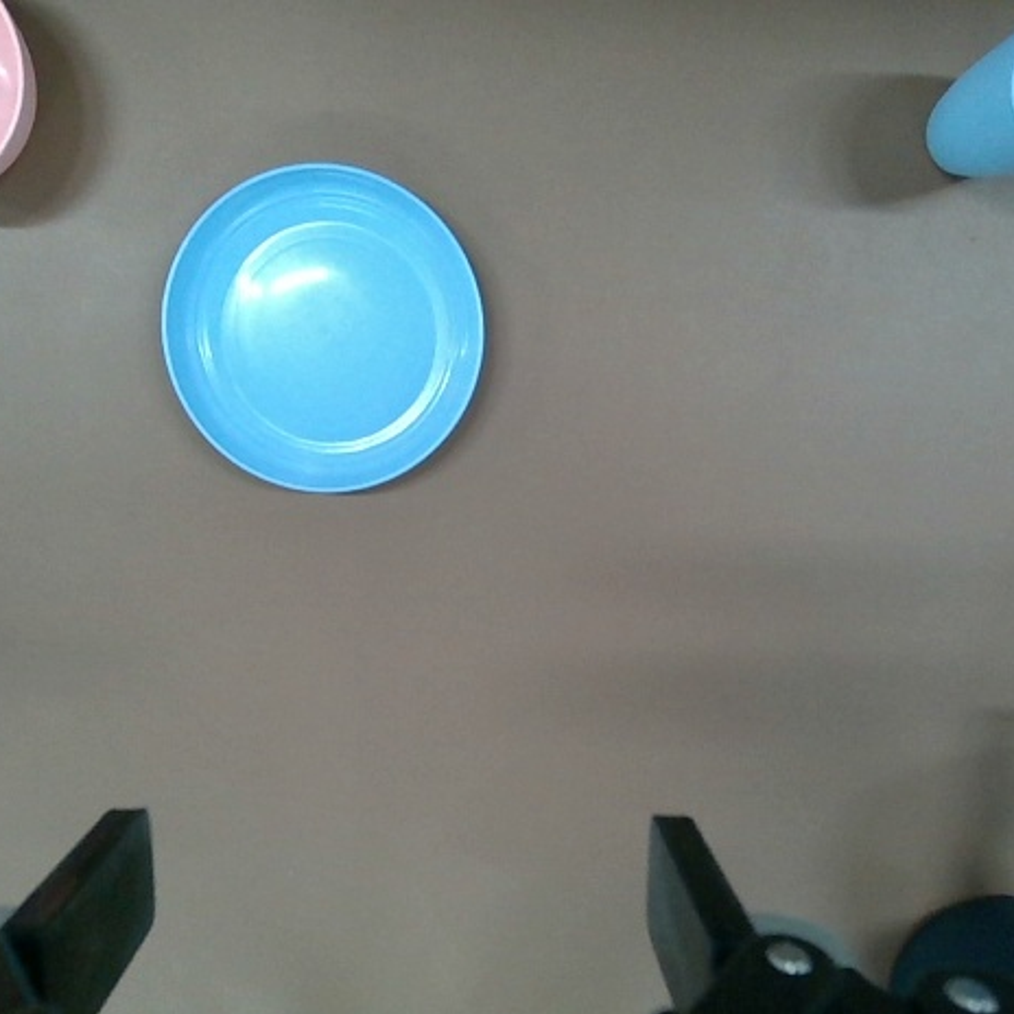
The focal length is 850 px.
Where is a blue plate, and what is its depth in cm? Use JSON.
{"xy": [320, 300], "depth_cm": 53.3}
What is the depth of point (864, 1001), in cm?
10.3
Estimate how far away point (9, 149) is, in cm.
48.3
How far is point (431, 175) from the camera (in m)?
0.525
